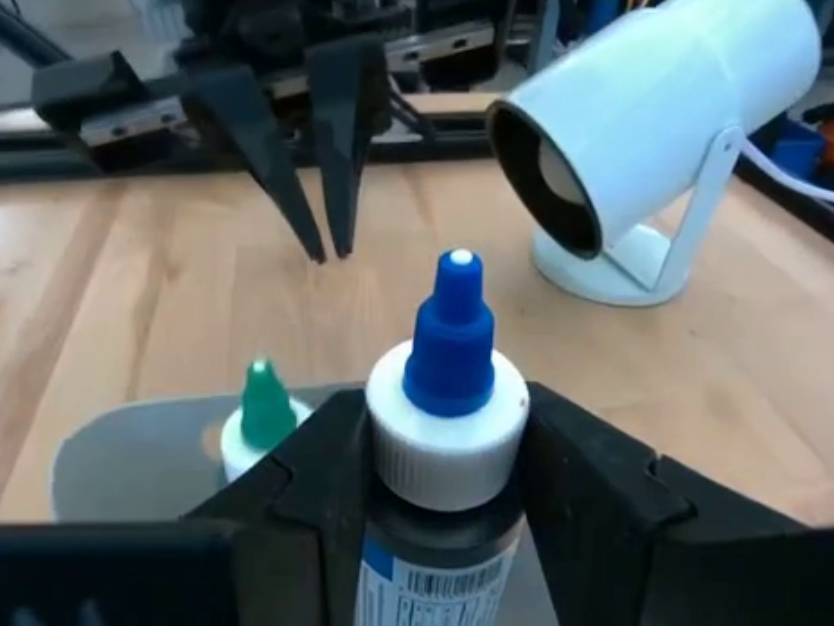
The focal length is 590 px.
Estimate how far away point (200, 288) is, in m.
0.372
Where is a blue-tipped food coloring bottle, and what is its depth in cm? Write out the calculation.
Pixel: (446, 366)
Endpoints: (375, 435), (517, 442)
Span in pixels = √((517 − 375)² + (442 − 435)²) = 142 px
True span ≈ 2.2 cm
Depth = focal length × true span ÷ span in pixels = 590 × 2.2 ÷ 142 = 9.1 cm
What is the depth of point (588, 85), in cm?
29.6
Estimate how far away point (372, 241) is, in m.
0.421
